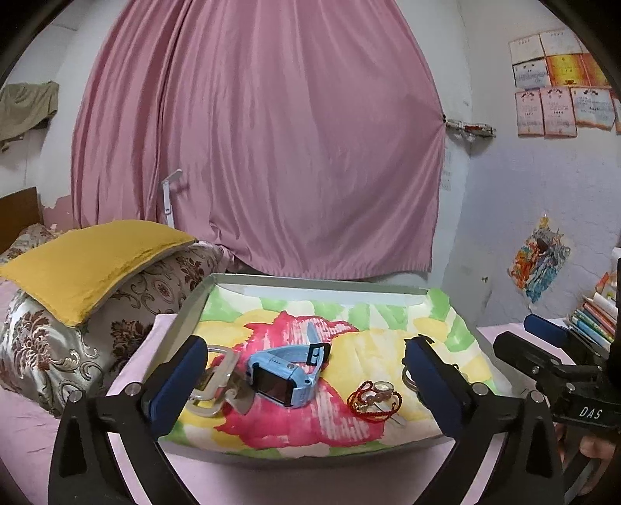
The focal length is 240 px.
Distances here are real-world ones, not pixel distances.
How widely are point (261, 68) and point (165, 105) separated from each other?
0.57 metres

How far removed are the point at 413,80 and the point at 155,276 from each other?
1530mm

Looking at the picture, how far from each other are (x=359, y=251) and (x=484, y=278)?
761 mm

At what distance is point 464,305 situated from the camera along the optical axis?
1.23 metres

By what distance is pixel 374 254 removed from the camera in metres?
1.33

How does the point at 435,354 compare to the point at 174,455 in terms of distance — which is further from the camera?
the point at 174,455

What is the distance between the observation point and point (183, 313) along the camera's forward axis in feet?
0.76

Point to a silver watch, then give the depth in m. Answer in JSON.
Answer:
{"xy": [215, 383], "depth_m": 0.151}

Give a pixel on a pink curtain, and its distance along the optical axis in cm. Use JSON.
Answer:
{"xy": [264, 136], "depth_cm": 107.8}

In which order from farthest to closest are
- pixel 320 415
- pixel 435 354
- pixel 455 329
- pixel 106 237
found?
1. pixel 106 237
2. pixel 455 329
3. pixel 320 415
4. pixel 435 354

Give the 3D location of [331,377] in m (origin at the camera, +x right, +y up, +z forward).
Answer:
(0.024, -0.102, 0.213)

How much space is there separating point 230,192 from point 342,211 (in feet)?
2.01

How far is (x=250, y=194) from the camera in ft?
3.97

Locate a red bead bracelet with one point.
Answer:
[371, 398]

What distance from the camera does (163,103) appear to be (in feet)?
2.98

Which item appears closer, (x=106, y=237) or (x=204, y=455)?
(x=204, y=455)

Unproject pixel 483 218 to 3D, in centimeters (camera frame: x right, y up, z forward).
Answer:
(102.7, 30.0, 108.1)

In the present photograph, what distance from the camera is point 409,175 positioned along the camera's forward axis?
1.17m

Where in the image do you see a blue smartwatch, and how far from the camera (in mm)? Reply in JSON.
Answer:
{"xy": [285, 375], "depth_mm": 162}

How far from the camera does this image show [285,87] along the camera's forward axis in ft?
3.12

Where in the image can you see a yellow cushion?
(89, 264)

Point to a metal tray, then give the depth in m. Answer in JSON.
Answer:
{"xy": [186, 307], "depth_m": 0.243}

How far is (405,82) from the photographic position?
92.8 cm
